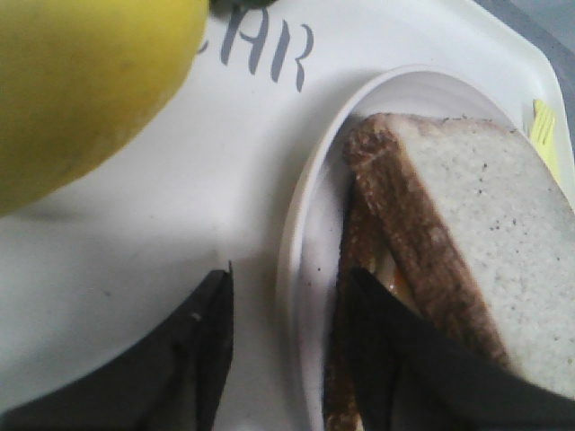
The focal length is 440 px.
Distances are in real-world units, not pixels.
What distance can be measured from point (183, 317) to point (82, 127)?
4.2 cm

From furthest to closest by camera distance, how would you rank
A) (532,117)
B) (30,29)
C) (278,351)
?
1. (532,117)
2. (278,351)
3. (30,29)

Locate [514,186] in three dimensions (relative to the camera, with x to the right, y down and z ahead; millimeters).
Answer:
(87, -4, 171)

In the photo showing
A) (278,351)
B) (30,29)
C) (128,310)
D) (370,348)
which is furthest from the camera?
(278,351)

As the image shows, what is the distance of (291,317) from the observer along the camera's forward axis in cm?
12.3

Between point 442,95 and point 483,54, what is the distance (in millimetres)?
112

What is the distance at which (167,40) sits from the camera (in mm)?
79

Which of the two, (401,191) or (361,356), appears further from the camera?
(401,191)

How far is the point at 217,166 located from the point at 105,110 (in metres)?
0.070

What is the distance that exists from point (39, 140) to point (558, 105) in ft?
1.142

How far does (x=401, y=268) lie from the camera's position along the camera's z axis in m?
0.136

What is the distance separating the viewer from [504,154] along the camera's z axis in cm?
17.7

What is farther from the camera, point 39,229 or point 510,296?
point 510,296

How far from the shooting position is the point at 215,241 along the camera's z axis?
13.9 centimetres

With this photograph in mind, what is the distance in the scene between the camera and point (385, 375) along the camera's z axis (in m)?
0.085

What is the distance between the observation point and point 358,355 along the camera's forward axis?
0.333 ft

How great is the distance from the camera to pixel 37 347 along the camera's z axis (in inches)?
4.10

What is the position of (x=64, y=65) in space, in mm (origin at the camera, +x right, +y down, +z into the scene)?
(-33, -19, 66)

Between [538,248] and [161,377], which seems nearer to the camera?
[161,377]

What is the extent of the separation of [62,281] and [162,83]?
0.059 meters

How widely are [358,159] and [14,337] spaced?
4.06 inches

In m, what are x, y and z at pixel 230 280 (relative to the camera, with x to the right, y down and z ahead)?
(-0.016, 0.023, 0.120)

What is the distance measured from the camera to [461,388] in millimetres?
66
